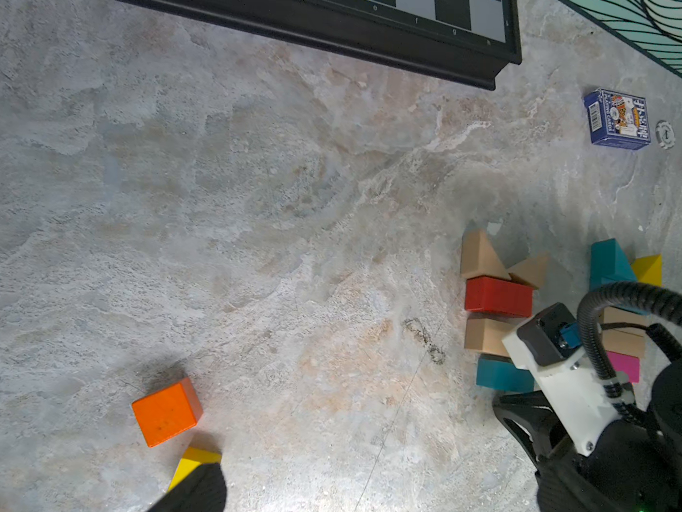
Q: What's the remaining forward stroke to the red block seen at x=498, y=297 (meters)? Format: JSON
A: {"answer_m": 0.212}
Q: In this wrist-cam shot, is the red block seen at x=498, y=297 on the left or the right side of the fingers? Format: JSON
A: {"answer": "right"}
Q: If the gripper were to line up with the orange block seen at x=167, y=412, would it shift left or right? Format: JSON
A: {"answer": "left"}
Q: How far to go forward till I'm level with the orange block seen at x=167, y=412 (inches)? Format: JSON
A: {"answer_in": 3.6}
